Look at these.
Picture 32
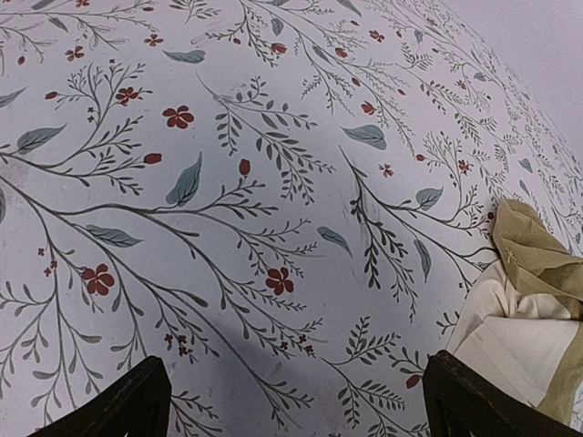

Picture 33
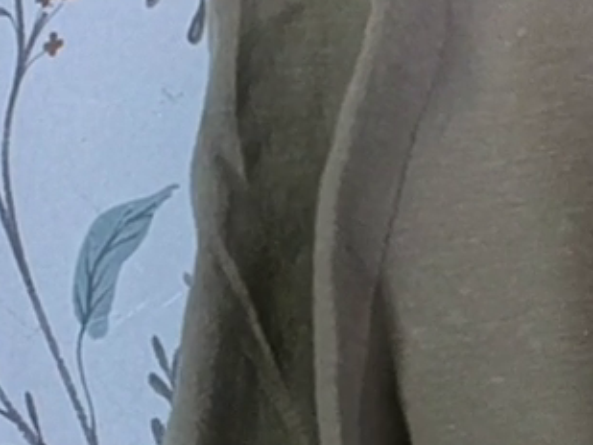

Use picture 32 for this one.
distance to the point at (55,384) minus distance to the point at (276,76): -92 mm
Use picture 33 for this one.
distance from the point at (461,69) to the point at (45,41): 74 mm
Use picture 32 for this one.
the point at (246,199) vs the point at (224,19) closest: the point at (246,199)
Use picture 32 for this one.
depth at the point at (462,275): 193 mm
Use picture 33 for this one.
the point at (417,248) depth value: 95 mm
